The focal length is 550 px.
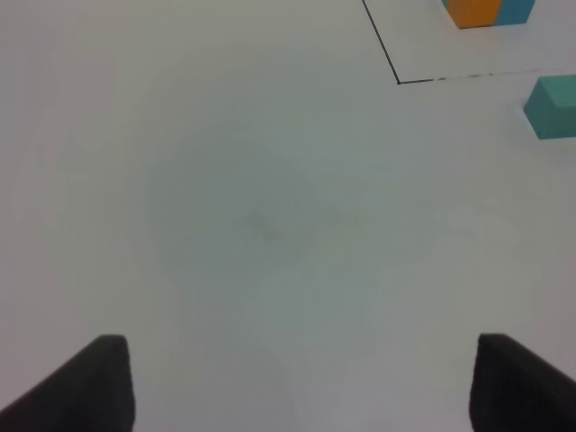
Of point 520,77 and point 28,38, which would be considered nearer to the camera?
point 520,77

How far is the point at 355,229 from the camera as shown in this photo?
432mm

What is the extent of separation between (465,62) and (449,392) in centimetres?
33.9

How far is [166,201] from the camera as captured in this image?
0.448 m

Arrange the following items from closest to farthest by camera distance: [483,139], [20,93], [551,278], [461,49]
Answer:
[551,278] → [483,139] → [20,93] → [461,49]

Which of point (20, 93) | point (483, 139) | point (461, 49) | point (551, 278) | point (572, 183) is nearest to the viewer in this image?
point (551, 278)

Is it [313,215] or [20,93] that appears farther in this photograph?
[20,93]

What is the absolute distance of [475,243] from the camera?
42.4 cm

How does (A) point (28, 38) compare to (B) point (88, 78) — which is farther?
(A) point (28, 38)

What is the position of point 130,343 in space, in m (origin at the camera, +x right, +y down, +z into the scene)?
(-0.106, 0.089, 0.376)

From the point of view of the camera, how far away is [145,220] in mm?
437

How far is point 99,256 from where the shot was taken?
418mm

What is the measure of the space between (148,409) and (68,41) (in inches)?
15.70

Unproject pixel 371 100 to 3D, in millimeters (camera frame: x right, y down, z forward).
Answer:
(80, -107, 520)

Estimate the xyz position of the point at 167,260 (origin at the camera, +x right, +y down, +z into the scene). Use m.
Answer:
(-0.090, 0.036, 0.415)

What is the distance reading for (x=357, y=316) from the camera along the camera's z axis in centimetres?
38.8

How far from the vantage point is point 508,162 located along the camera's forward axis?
18.64 inches

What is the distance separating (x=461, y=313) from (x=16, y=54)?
49.0cm

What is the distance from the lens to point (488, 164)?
0.472 meters

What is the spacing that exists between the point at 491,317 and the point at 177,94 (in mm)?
339

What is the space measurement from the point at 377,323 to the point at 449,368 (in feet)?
0.179

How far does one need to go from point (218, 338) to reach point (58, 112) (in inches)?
10.90

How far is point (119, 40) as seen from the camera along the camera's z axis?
0.573m
